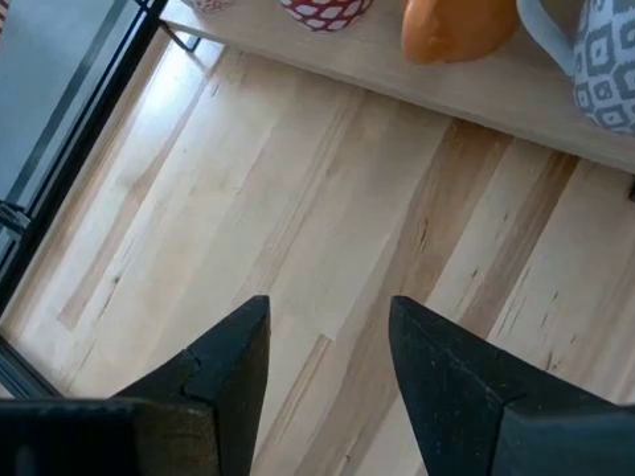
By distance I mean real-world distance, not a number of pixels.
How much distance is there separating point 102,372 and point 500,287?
1.095 feet

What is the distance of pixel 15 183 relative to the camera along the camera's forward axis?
1.85 metres

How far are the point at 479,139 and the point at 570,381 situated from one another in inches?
6.68

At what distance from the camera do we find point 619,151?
0.805ft

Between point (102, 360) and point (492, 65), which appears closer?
point (492, 65)

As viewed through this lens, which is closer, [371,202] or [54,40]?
[371,202]

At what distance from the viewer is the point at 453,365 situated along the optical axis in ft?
0.24

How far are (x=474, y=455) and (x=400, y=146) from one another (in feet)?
0.94

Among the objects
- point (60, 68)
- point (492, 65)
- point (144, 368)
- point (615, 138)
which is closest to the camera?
point (615, 138)

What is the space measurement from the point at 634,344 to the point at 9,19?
2826mm

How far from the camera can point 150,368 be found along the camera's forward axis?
13.98 inches

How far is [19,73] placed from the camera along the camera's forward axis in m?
2.00

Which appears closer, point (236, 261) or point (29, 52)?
point (236, 261)

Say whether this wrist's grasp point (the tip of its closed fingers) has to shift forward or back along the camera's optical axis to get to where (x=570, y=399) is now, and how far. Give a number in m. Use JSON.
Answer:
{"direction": "back", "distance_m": 0.050}

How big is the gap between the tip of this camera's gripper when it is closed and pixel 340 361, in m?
0.21

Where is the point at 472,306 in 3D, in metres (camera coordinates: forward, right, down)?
(0.291, 0.104, 0.046)

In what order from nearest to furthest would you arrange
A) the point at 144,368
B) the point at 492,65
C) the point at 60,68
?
1. the point at 492,65
2. the point at 144,368
3. the point at 60,68

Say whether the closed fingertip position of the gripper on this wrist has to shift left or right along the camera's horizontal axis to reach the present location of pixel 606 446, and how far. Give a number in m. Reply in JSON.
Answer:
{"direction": "right", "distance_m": 0.024}

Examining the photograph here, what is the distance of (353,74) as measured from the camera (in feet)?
1.00

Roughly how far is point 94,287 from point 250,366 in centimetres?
37.3

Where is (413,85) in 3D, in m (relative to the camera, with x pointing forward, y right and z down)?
(0.291, 0.064, -0.103)

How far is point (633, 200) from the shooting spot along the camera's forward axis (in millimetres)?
275

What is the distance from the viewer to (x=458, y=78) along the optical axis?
0.28 m

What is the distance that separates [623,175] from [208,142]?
317 mm

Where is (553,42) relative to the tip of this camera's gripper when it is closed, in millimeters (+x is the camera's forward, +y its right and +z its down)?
(111, 114, -118)

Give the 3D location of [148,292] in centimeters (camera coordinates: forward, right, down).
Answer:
(37.2, -15.0, 4.9)

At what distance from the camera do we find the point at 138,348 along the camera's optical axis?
0.36 m
